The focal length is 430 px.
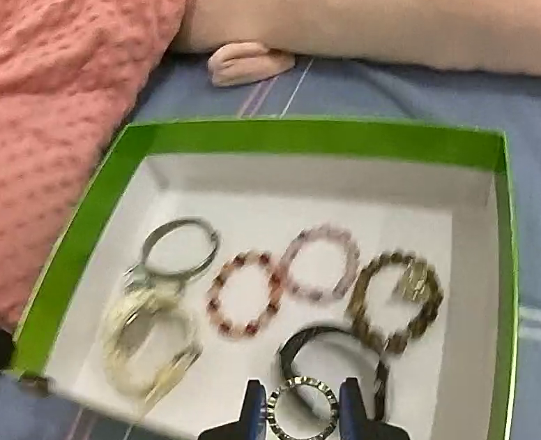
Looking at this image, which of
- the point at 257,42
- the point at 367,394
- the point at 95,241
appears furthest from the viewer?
the point at 257,42

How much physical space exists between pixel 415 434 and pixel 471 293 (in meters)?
0.096

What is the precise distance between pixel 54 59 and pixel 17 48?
0.154 feet

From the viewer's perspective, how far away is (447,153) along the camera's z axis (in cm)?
25.9

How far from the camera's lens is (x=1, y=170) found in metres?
0.313

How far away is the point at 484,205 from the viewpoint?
279mm

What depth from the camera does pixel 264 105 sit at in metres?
0.418

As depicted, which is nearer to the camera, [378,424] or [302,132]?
[378,424]

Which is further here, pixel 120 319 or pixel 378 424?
pixel 120 319

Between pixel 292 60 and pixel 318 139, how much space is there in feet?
0.662

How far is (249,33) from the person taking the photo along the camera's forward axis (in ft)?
1.402

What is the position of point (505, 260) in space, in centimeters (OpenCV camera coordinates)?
(12.1, 1.8, 19.7)

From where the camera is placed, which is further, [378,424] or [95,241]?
[95,241]

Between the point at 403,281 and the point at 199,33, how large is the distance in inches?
14.22

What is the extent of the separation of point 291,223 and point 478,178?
0.137 metres

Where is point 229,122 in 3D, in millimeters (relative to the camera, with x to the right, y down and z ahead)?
(-29, -68, 296)

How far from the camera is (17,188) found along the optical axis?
31.9cm

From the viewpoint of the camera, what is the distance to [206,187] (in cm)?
35.8

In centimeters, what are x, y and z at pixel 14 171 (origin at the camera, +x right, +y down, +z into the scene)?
(-21.9, -4.9, 32.2)

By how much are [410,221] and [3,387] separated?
13.94 inches

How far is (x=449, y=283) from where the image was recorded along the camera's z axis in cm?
25.7

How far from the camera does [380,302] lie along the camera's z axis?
262 mm

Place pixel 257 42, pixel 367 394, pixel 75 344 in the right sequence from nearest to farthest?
1. pixel 367 394
2. pixel 75 344
3. pixel 257 42
